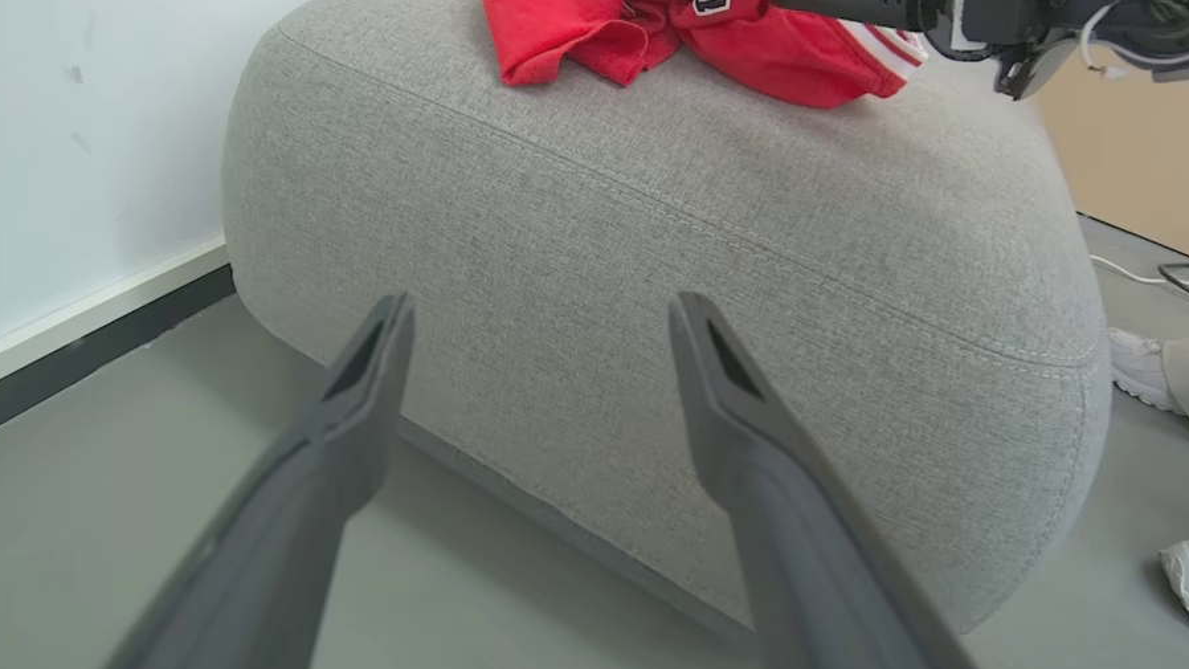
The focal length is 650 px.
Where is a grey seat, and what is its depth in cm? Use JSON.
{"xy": [869, 221], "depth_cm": 31.9}
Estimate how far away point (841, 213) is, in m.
0.320
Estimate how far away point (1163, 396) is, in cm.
80.8
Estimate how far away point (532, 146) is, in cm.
34.4
